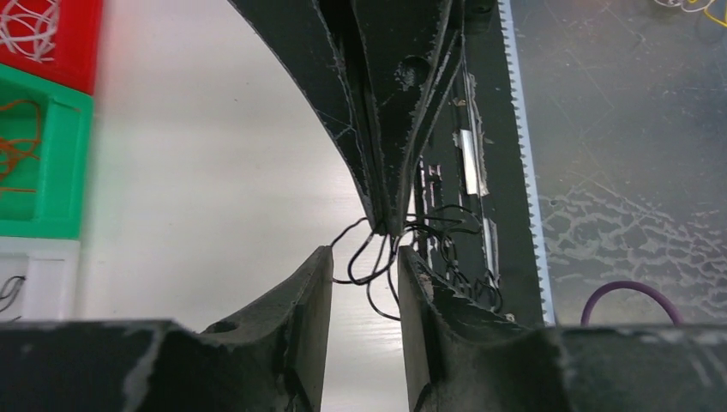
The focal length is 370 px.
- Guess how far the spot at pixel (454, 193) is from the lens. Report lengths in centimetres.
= 37.9
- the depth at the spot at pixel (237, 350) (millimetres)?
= 42
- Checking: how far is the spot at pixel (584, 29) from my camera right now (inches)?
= 17.5
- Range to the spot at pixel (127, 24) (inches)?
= 13.8
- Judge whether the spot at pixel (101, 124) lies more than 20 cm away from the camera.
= Yes
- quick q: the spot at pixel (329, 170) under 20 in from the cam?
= Yes
